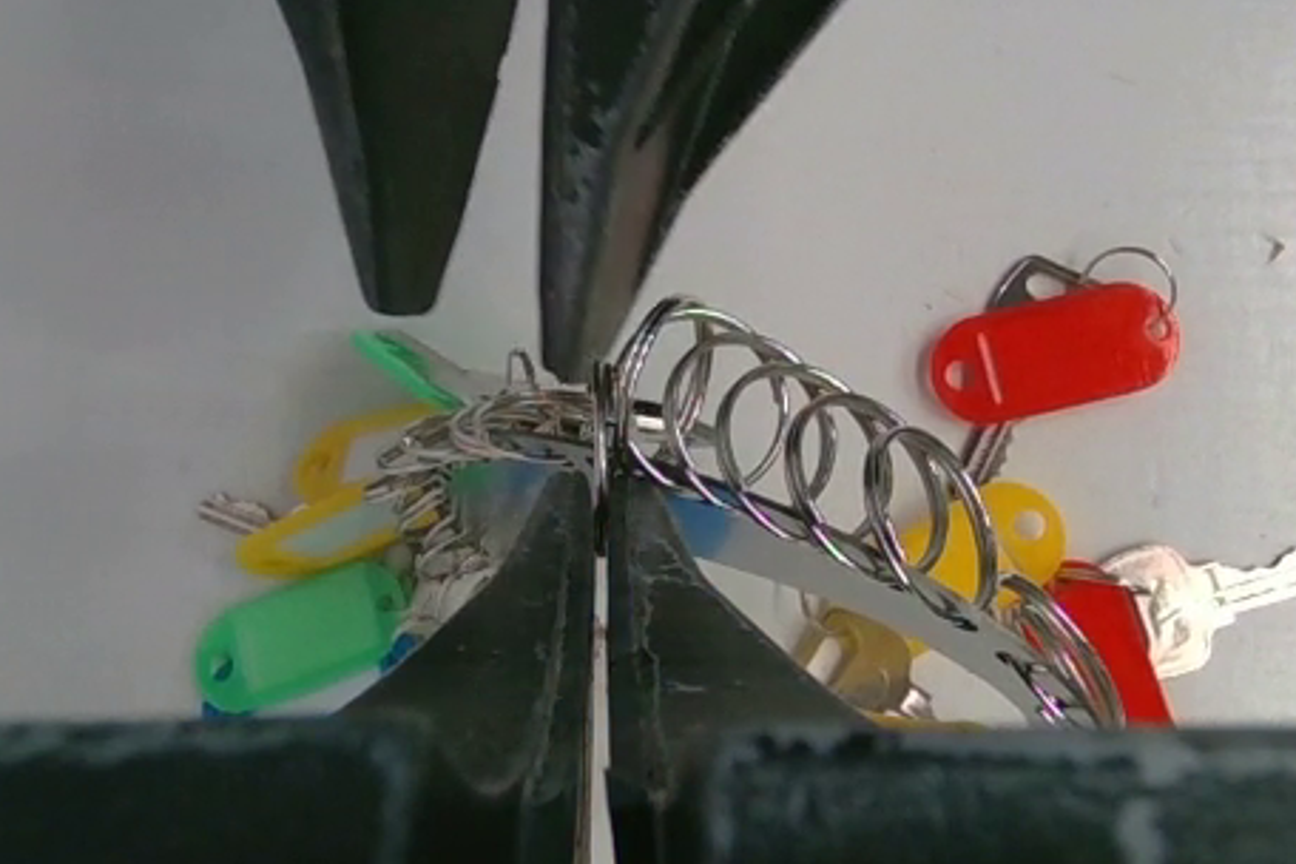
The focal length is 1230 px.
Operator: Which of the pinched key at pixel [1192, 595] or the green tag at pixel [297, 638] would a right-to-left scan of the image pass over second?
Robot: The green tag
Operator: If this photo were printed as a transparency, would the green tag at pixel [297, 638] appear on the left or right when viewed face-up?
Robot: Left
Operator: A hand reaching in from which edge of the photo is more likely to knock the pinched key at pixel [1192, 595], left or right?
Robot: Right
